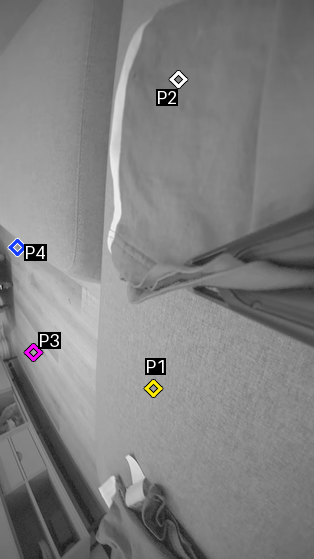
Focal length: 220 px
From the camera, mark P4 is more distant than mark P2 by 168.2cm.
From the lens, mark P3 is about 193.7cm away.
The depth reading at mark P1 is 22.7cm.
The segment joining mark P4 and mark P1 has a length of 210.7cm.
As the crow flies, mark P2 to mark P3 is 235.4cm.
